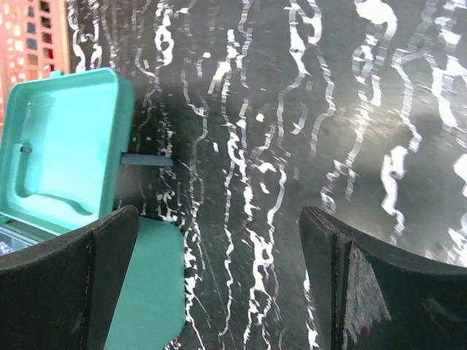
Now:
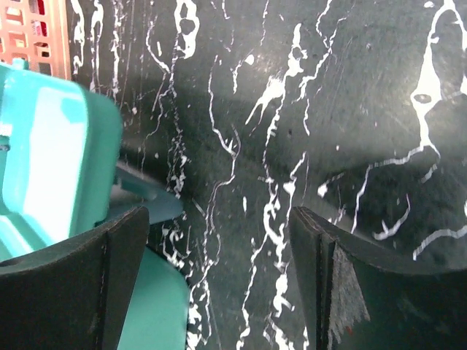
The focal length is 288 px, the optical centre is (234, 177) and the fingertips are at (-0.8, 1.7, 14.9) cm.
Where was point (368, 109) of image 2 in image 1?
[274, 63]
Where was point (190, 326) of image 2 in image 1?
[187, 270]
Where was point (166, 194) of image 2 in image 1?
[159, 157]
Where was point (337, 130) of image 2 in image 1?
[261, 80]
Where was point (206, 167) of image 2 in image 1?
[186, 132]
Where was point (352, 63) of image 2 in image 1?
[261, 42]
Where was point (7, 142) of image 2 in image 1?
[29, 146]
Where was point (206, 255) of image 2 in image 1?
[193, 199]
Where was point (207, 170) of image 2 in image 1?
[188, 134]
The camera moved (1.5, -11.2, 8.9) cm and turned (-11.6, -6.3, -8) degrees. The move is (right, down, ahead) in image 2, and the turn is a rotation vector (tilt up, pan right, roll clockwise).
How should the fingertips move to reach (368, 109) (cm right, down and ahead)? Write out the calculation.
Match in image 1: (274, 63)
Lens distortion: small
With the camera's turn undone = (274, 63) rotated by (11.6, 6.3, 8) degrees = (336, -5)
Parallax in y = -5 - 109 = -114 px
Pixels from centre = -5 - 177 = -182 px
Depth = (focal length * move down - pixels from centre * move ahead) / parallax = (288 * (-11.2) - (-182) * 8.9) / (-114) = (-3225.6 - (-1619.8)) / (-114) = -1605.8 / (-114) = 14.1 cm
Right of the camera ~ 6.7 cm
Down from the camera ~ -3.4 cm
From the fingertips = (right, down, depth) - fingertips = (6.7, -3.4, 14.1) - (-0.8, 1.7, 14.9) = (7.5, -5.1, -0.8) cm
Would closing now pinch that exact spot? no
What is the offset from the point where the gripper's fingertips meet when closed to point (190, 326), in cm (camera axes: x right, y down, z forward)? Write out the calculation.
Match in image 1: (187, 270)
Lens distortion: small
With the camera's turn undone = (187, 270) rotated by (11.6, 6.3, 8) degrees = (212, 203)
Parallax in y = 203 - 326 = -123 px
Pixels from centre = 203 - 177 = 26 px
Depth = (focal length * move down - pixels from centre * move ahead) / parallax = (288 * (-11.2) - 26 * 8.9) / (-123) = (-3225.6 - 231.4) / (-123) = -3457 / (-123) = 28.1 cm
Right of the camera = (x - centre x) * depth / focal length = (190 - 234) * 28.1 / 288 = -4.3 cm
Down from the camera = (y - centre y) * depth / focal length = (326 - 177) * 28.1 / 288 = 14.5 cm
From the fingertips = (right, down, depth) - fingertips = (-4.3, 14.5, 28.1) - (-0.8, 1.7, 14.9) = (-3.5, 12.8, 13.2) cm
Would closing now pinch that exact spot? no
